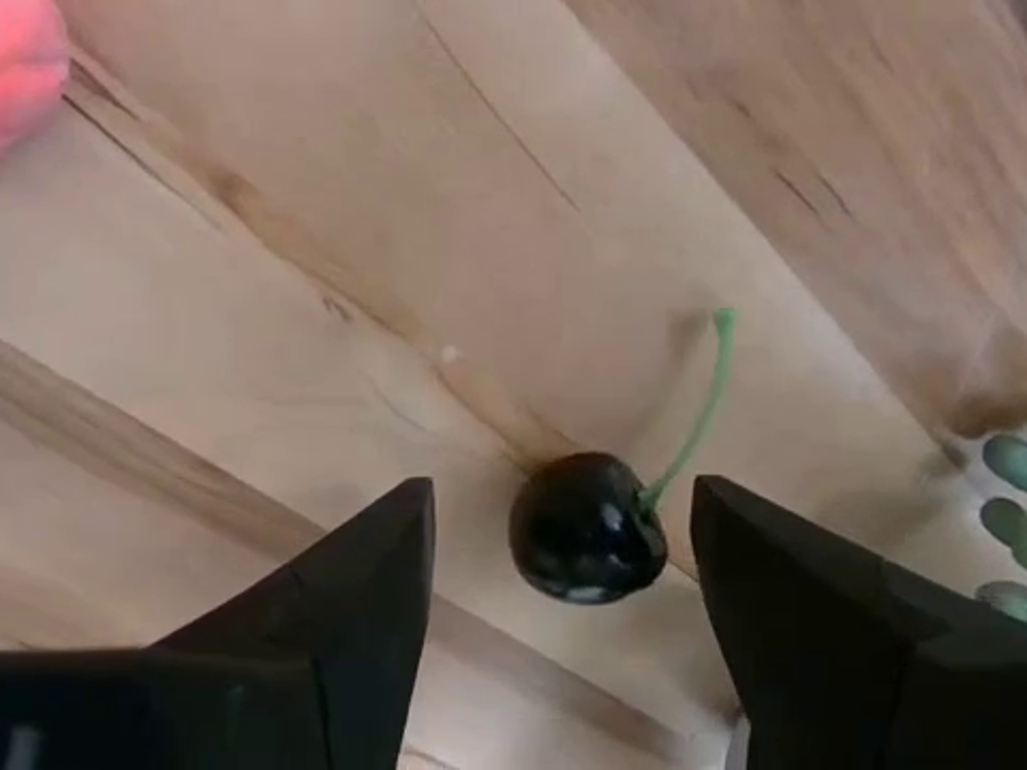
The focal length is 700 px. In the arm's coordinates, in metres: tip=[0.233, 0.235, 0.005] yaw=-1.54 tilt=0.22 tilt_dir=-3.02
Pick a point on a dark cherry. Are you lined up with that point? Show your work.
Dark cherry: pixel (591, 527)
Spot straight below the gripper: (570, 480)
Offset right in the picture ≈ 0.003 m
Offset up in the picture ≈ -0.006 m
Picture right, in the arm's axes = (cos(yaw), sin(yaw)) = (cos(-1.54), sin(-1.54)) = (0.031, -1.000)
Picture up, in the arm's axes = (-sin(yaw), cos(yaw)) = (1.000, 0.031)
Move = offset right × picture right + offset up × picture up = 0.003 × (0.031, -1.000) + (-0.006) × (1.000, 0.031) = (-0.006, -0.003) m
New position = tip + move = (0.233, 0.235) + (-0.006, -0.003) = (0.227, 0.232) m
Length of the move = √((-0.006)² + (-0.003)²) = 0.007 m
Lined up (within 0.02 m)? 0.007 < 0.02, so yes
